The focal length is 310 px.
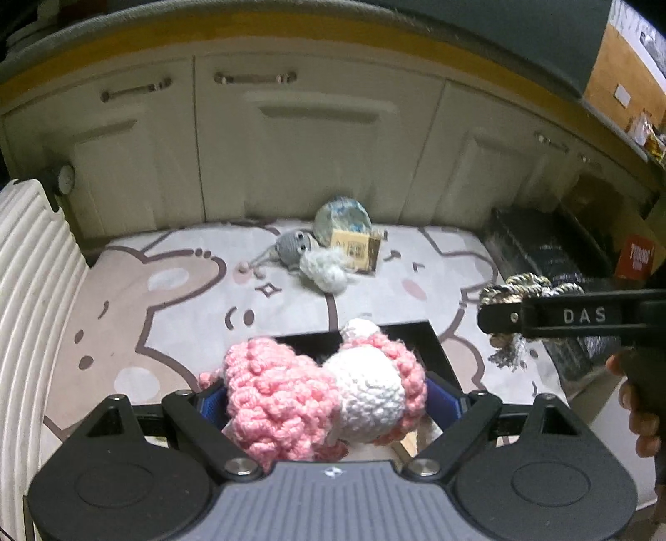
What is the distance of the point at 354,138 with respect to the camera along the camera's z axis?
0.410 metres

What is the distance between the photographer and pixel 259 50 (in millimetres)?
273

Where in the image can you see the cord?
(516, 287)

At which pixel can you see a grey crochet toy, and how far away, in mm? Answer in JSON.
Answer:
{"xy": [293, 245], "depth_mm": 424}

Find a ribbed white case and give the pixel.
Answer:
[29, 291]

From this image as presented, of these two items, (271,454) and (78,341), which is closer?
(271,454)

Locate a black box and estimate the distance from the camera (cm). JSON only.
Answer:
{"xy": [420, 337], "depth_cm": 34.5}

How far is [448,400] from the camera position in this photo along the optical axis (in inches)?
4.47

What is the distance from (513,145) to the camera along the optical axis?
438mm

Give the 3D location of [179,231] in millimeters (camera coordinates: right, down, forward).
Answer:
(-251, -119, 457)

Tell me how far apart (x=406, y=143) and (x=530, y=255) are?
28.5 centimetres

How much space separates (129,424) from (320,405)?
0.066 metres

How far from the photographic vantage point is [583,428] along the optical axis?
6.5 cm

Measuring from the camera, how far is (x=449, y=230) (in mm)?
572

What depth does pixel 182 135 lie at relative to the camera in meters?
0.351

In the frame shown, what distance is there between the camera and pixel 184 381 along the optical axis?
313 mm

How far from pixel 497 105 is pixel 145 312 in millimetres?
612

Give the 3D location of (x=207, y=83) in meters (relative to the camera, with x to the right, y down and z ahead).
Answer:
(-0.159, -0.282, 0.299)

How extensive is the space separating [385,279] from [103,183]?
0.476 meters

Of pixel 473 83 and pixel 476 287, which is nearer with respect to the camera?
pixel 473 83

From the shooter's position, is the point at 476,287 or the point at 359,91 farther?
the point at 476,287
